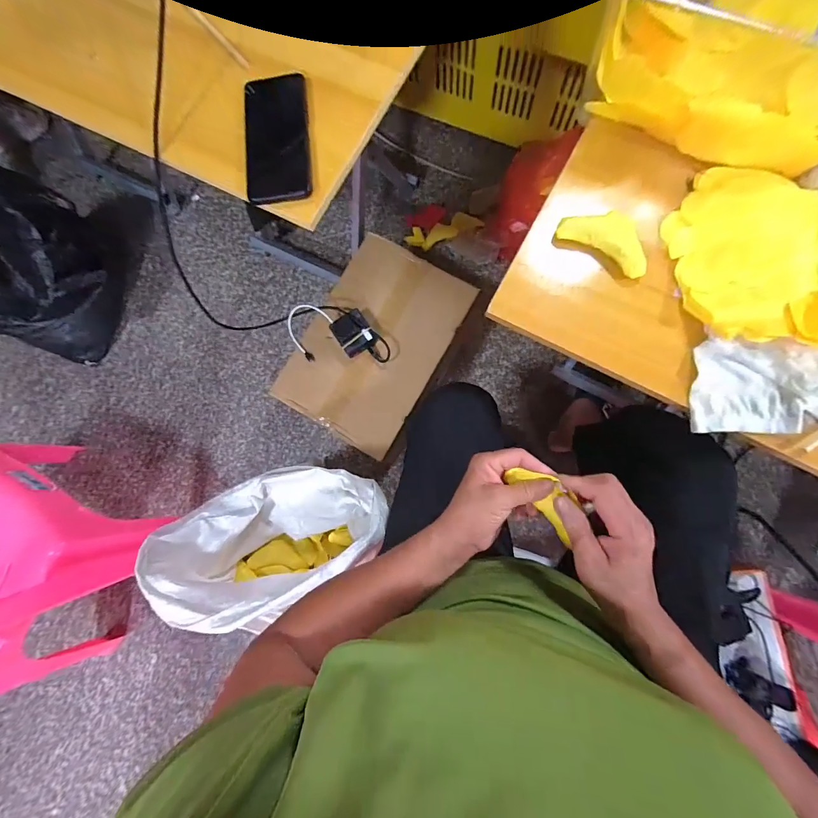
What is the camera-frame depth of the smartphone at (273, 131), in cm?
42.2
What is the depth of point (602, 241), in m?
0.40
